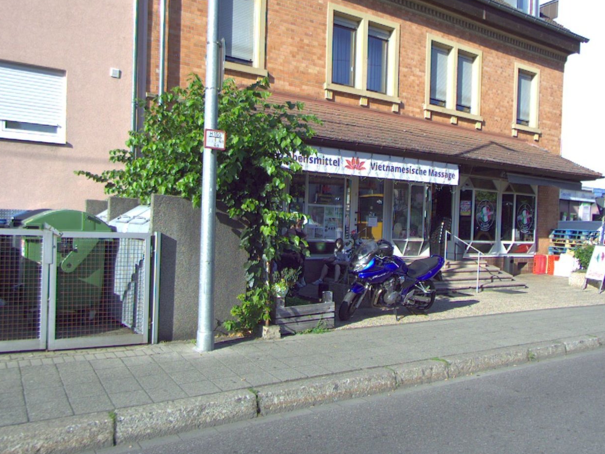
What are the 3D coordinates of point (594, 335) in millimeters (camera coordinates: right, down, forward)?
(4208, 1507, 7270)

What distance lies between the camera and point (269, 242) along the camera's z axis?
6146mm

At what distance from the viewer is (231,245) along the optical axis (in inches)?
239

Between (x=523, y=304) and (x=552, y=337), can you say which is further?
(x=523, y=304)

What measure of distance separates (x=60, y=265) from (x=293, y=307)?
2950 mm

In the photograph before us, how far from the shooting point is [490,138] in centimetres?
1471

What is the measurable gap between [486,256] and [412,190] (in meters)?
3.71

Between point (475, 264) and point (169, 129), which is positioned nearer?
point (169, 129)

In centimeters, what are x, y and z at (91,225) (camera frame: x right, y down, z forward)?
(-267, -2, 600)

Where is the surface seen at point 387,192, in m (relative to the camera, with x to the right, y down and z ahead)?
(2.22, -0.87, 12.99)

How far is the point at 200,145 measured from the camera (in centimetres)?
520

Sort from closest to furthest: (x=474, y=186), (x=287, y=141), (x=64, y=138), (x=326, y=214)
(x=287, y=141)
(x=64, y=138)
(x=326, y=214)
(x=474, y=186)

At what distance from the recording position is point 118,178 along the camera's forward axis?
7621mm

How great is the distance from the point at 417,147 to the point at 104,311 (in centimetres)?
780

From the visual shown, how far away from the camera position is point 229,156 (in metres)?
5.61

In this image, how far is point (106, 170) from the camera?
27.2 feet

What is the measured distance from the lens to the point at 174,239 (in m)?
5.59

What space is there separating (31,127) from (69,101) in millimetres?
796

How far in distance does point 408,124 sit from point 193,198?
8655 millimetres

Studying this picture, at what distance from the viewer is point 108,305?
628 cm

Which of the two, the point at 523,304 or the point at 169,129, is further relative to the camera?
the point at 523,304

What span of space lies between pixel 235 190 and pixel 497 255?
11.9 m

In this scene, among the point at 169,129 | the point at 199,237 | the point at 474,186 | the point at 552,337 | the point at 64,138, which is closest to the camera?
the point at 199,237
